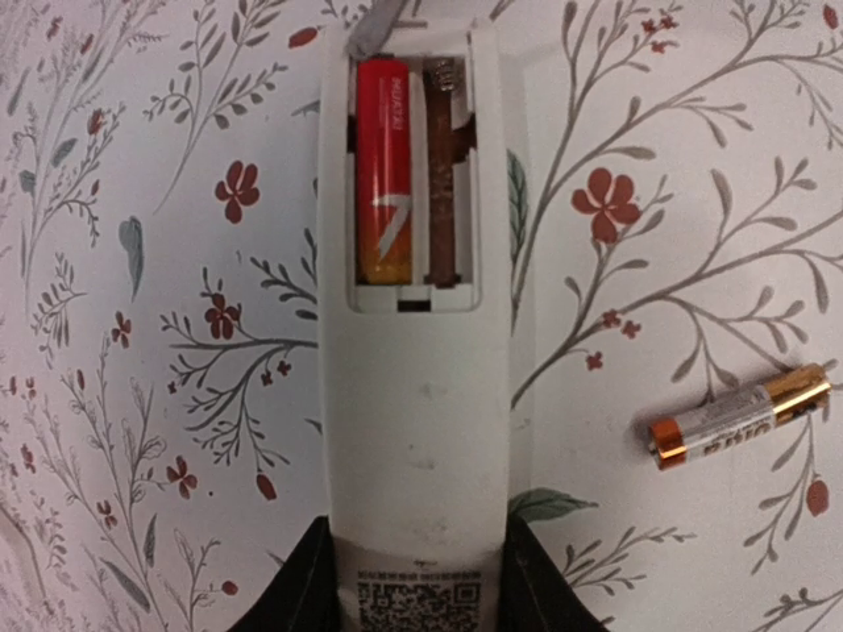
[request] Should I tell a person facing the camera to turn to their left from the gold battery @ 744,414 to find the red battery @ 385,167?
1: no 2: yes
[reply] 1
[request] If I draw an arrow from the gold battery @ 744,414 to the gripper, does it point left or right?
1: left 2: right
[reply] 1
